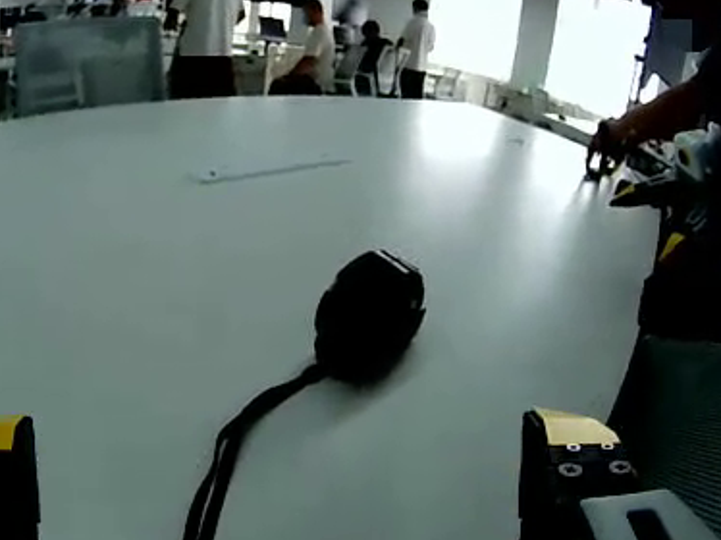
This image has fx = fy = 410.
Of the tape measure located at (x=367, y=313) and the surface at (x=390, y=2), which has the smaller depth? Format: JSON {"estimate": "tape measure located at (x=367, y=313)"}
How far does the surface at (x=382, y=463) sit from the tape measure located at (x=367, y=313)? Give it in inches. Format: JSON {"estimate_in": 4.1}
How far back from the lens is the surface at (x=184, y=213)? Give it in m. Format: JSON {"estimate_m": 0.464}
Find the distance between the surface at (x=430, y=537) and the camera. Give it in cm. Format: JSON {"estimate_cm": 20.5}
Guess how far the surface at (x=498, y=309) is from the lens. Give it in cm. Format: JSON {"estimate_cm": 42.1}
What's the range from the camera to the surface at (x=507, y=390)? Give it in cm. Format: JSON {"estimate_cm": 32.1}
